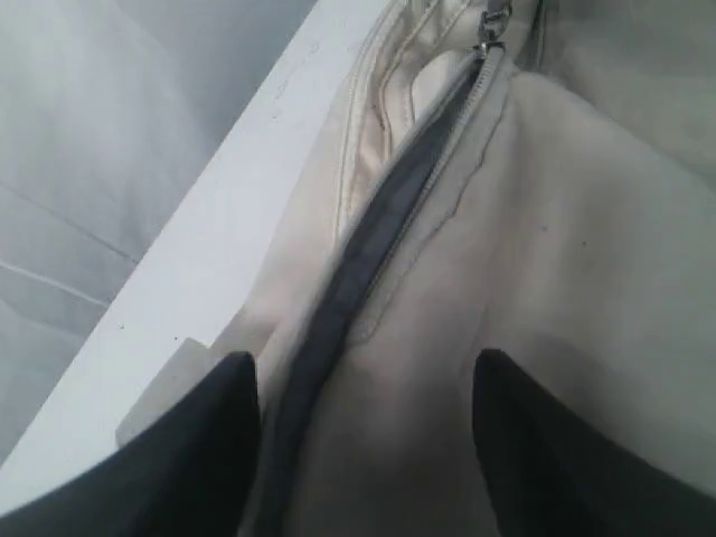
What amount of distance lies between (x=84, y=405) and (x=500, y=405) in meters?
0.381

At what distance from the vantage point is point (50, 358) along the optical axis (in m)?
0.482

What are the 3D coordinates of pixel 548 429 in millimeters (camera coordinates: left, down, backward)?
(-29, 28, -84)

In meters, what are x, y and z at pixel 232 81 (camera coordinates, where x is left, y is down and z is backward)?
(0.121, -0.158, -0.538)

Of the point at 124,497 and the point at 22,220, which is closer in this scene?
the point at 124,497

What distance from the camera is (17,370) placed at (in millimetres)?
464

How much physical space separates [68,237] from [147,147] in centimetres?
10.2

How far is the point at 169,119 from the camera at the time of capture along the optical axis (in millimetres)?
503

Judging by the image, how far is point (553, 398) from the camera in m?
0.092

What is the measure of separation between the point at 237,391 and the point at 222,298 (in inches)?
11.45

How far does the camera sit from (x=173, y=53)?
1.612 feet

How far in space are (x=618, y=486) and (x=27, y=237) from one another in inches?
18.83

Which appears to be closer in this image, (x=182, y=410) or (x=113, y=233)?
(x=182, y=410)

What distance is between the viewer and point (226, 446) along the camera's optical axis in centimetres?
9.5

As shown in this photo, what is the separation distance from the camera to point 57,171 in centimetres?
44.8

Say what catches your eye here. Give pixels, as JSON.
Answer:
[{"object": "grey zipper tape", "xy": [369, 246]}]

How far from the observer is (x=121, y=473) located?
0.073 metres
